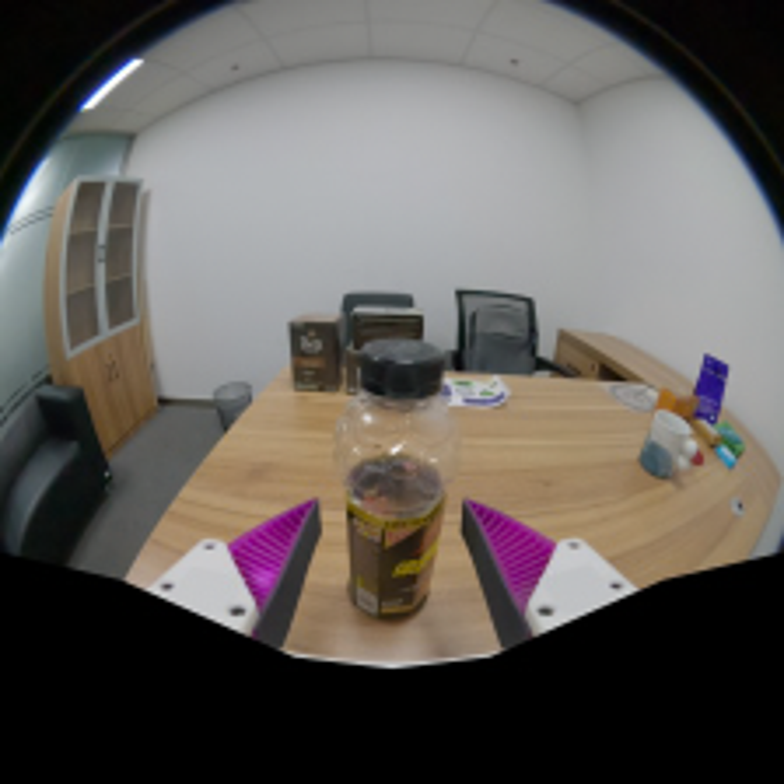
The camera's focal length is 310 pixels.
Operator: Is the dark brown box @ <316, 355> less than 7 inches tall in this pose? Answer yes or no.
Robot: Yes.
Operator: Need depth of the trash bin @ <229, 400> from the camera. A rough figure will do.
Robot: 66 inches.
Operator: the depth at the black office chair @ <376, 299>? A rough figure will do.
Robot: 60 inches.
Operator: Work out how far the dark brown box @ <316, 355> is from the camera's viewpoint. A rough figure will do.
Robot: 23 inches.
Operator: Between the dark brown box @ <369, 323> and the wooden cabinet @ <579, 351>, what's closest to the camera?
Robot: The dark brown box.
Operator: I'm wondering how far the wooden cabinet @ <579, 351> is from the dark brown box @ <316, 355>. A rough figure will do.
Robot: 49 inches.
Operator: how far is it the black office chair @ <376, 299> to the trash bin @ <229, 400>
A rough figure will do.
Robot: 42 inches.
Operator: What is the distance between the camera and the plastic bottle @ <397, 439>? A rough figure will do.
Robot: 5 inches.
